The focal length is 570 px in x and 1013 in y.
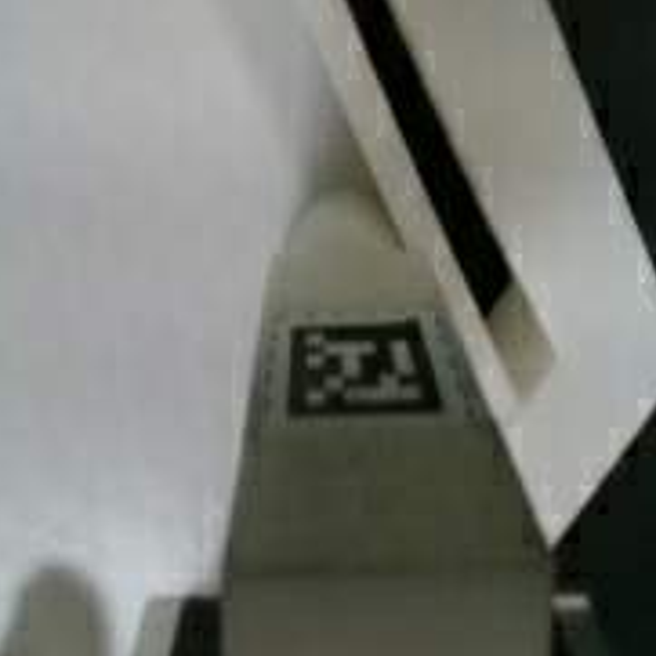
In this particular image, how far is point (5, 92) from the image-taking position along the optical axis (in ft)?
0.418

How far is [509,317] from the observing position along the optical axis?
0.119 m

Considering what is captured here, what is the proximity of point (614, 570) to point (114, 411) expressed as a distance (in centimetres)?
13.2

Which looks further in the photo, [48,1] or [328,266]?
[48,1]

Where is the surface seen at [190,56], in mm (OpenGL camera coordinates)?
(-30, 34, -126)

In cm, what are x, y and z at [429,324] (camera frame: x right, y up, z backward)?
(1.5, 0.0, -8.3)

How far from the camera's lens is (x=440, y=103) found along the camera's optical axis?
0.104 metres

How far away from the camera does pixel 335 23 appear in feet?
0.343

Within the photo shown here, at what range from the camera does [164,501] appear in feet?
0.442

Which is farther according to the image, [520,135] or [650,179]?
[650,179]

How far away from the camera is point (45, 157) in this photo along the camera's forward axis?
130 millimetres

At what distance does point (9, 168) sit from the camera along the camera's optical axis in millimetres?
131

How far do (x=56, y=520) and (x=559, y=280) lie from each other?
11.6 cm

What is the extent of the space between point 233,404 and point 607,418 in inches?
3.12

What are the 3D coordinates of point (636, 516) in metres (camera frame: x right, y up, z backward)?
(0.082, -0.028, -0.154)

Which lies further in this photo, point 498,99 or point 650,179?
point 650,179

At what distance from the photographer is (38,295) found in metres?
0.131

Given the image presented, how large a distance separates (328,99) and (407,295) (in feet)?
0.155

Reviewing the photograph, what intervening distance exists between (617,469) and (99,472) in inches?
5.13

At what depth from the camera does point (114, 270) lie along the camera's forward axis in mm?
132
